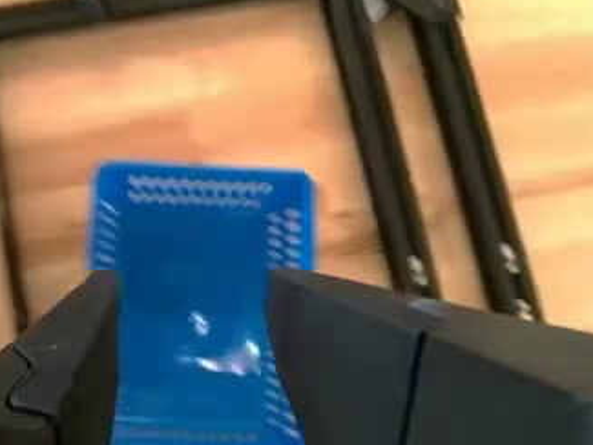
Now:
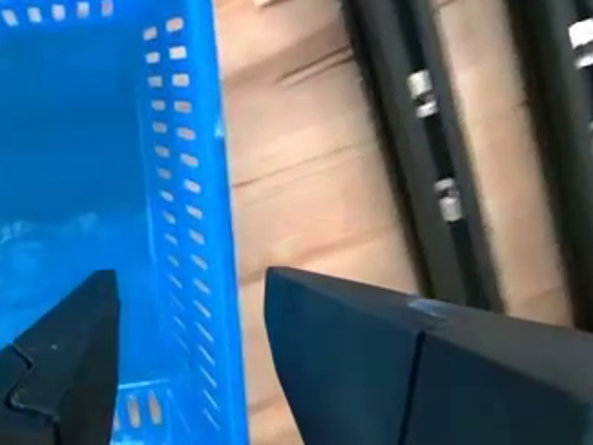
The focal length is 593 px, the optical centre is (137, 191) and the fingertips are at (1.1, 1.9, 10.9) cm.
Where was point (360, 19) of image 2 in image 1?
[385, 228]
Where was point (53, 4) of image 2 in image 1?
[237, 197]
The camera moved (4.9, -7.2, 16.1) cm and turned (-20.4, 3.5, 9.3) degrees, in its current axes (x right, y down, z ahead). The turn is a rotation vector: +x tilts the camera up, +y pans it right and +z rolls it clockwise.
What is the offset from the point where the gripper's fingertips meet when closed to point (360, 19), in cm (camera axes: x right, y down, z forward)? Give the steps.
Match in image 1: (385, 228)
Lens distortion: too large to triangulate
Depth ≈ 19.2 cm
Right of the camera = (x − centre x) × depth / focal length = (360 − 137) × 19.2 / 593 = 7.2 cm
Down from the camera = (y − centre y) × depth / focal length = (19 − 191) × 19.2 / 593 = -5.6 cm
Offset = (right, down, depth) − fingertips = (7.2, -5.6, 19.2) − (1.1, 1.9, 10.9) = (6.1, -7.5, 8.3) cm
Between the fingers? no
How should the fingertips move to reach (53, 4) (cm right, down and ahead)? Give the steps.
Match in image 1: (237, 197)
Lens distortion: small
With the camera's turn undone = (237, 197) rotated by (20.4, -3.5, -9.3) degrees = (187, -36)
Parallax in x = 187 − 53 = 134 px
Pixels from centre = 187 − 137 = 50 px
Depth = (focal length × move right − pixels from centre × move ahead) / parallax = (593 × 4.9 − 50 × 16.1) / 134 = (2905.7 − 805) / 134 = 2100.7 / 134 = 15.7 cm
Right of the camera = (x − centre x) × depth / focal length = (53 − 137) × 15.7 / 593 = -2.2 cm
Down from the camera = (y − centre y) × depth / focal length = (4 − 191) × 15.7 / 593 = -5.0 cm
Offset = (right, down, depth) − fingertips = (-2.2, -5.0, 15.7) − (1.1, 1.9, 10.9) = (-3.3, -6.9, 4.8) cm
Between the fingers? no
